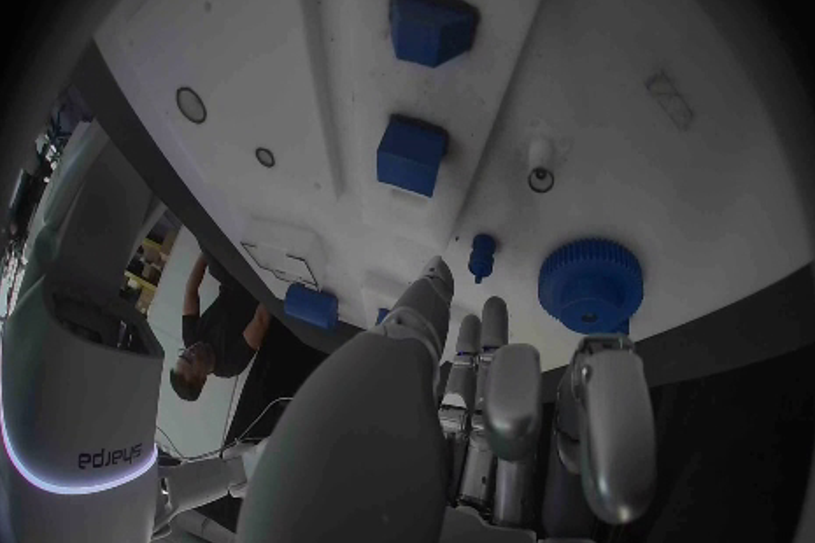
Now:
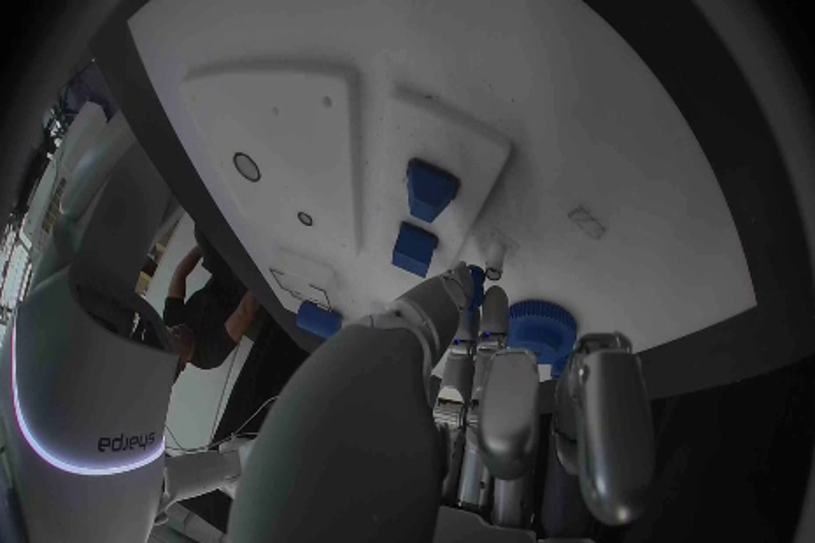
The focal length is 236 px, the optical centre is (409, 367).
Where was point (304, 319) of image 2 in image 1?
[294, 306]
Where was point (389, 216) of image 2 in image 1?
[371, 108]
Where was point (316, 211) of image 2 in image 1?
[276, 141]
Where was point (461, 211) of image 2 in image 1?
[483, 77]
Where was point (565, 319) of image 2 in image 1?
[628, 263]
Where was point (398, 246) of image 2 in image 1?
[385, 144]
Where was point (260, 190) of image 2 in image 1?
[210, 133]
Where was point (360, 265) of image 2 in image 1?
[345, 217]
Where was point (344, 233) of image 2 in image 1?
[315, 165]
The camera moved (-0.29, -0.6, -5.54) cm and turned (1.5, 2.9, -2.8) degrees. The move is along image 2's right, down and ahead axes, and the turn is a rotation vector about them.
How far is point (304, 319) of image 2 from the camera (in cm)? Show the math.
Same point in image 1: (294, 306)
Lens distortion: too large to triangulate
Estimated depth ≈ 30.4 cm
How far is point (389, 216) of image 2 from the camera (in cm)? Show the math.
Same point in image 1: (371, 108)
Lens distortion: too large to triangulate
Estimated depth ≈ 12.4 cm
